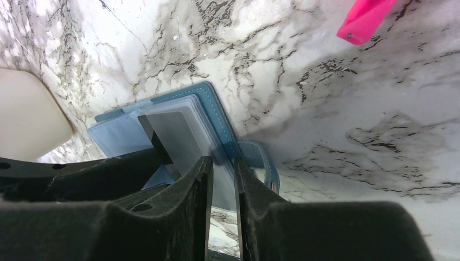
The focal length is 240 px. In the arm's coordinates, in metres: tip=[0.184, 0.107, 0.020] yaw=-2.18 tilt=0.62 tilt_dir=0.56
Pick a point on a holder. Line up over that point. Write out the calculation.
Holder: at (184, 134)
Spot straight below the gripper: (227, 157)
Offset right in the image: about -0.032 m
Offset up in the image: about 0.008 m
Image right, in the arm's axes = (cos(yaw), sin(yaw)) = (cos(-2.18), sin(-2.18)) = (-0.572, -0.820)
Image up, in the arm's axes = (-sin(yaw), cos(yaw)) = (0.820, -0.572)
Move = offset right * image right + offset up * image up = -0.032 * (-0.572, -0.820) + 0.008 * (0.820, -0.572) = (0.025, 0.022) m
Goal = tip + move = (0.184, 0.107) + (0.025, 0.022) = (0.209, 0.129) m
Length of the move = sqrt(0.025^2 + 0.022^2) = 0.033 m
Lined up already (within 0.02 m)? 0.033 >= 0.02, so no
